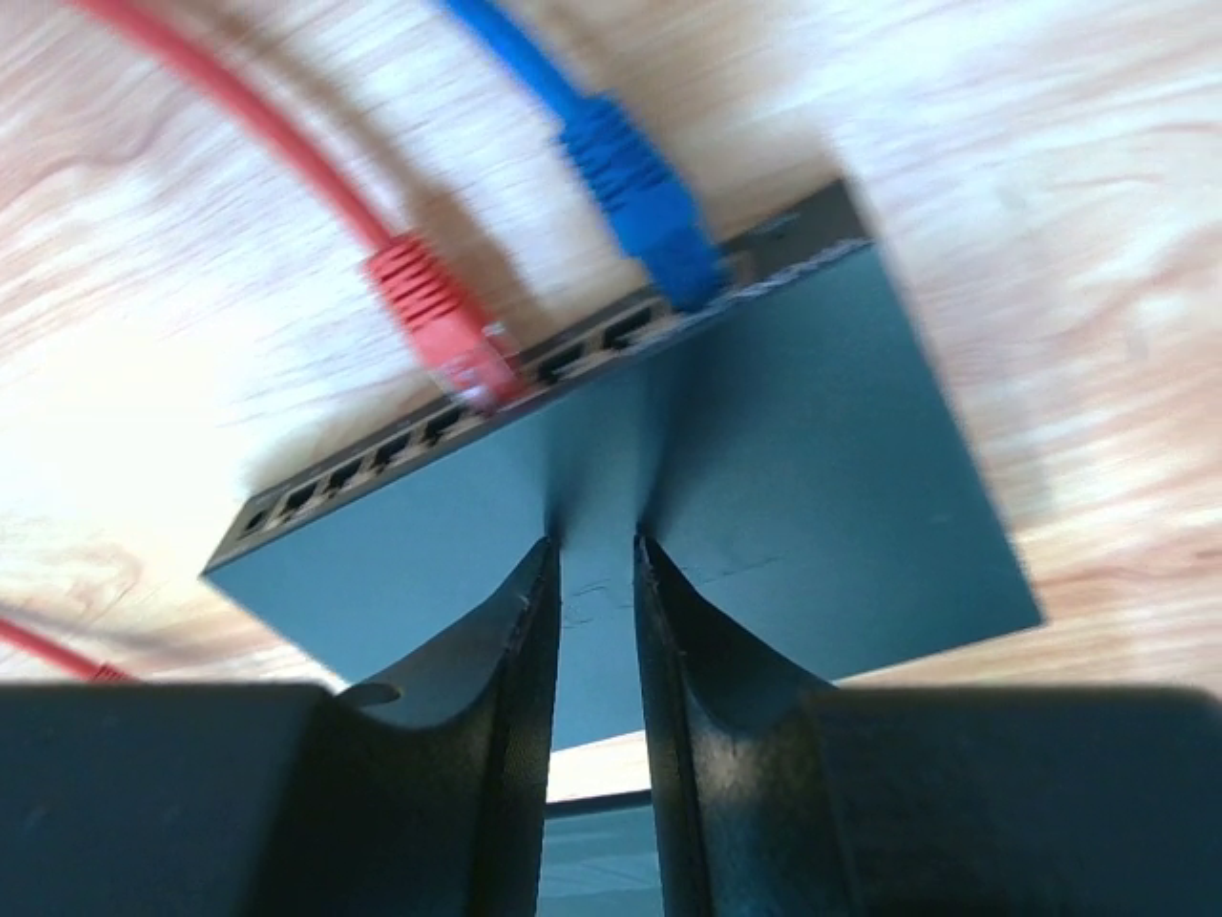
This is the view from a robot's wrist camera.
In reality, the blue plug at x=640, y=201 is 0.5 in wide.
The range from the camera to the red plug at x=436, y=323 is 5.0 in.
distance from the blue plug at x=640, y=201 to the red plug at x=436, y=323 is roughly 1.6 in
